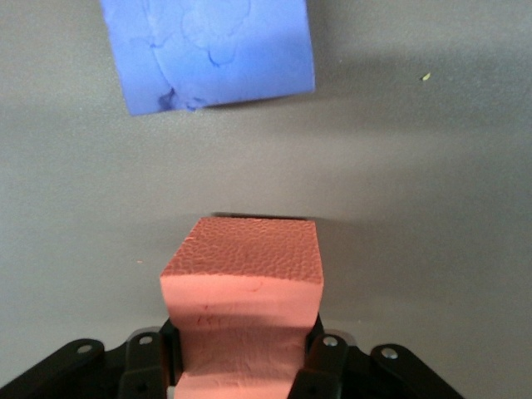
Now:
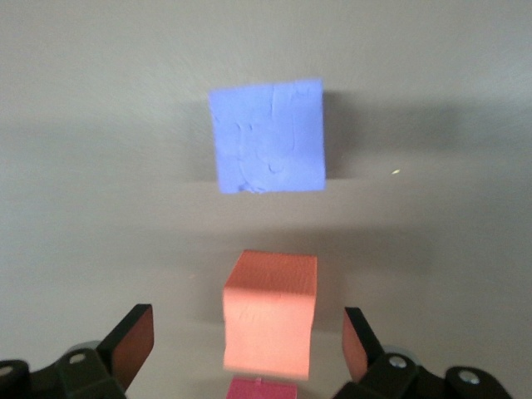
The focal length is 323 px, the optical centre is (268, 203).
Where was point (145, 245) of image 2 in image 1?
[71, 223]
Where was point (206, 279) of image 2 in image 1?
[161, 263]
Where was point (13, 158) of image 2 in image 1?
out of view
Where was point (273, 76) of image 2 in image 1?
out of view
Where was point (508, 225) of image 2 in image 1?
out of view
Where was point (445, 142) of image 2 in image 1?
[510, 14]
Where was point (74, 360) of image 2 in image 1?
on the gripper
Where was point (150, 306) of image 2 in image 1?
on the gripper
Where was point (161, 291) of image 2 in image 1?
[104, 284]
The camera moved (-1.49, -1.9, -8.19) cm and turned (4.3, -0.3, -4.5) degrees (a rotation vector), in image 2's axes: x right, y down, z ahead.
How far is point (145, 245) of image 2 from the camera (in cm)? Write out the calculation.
Match in image 1: (71, 223)
Lens distortion: small
With the camera's turn undone = (71, 223) rotated by (-4.3, 0.3, 4.5) degrees = (70, 232)
Disparity in x = 70 − 145 = -75 px
Pixels from centre = 70 − 268 = -198 px
Depth = (focal length × move right − pixels from centre × move ahead) ÷ disparity = (323 × (-1.49) − (-198) × (-8.19)) ÷ (-75) = (-481.27 − 1621.62) ÷ (-75) = -2102.89 ÷ (-75) = 28.0 cm
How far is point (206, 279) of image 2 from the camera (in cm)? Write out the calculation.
Match in image 1: (161, 263)
Lens distortion: small
With the camera's turn undone = (161, 263) rotated by (-4.3, 0.3, 4.5) degrees = (156, 280)
Disparity in x = 156 − 206 = -50 px
Pixels from centre = 156 − 268 = -112 px
Depth = (focal length × move right − pixels from centre × move ahead) ÷ disparity = (323 × (-1.49) − (-112) × (-8.19)) ÷ (-50) = (-481.27 − 917.28) ÷ (-50) = -1398.55 ÷ (-50) = 28.0 cm
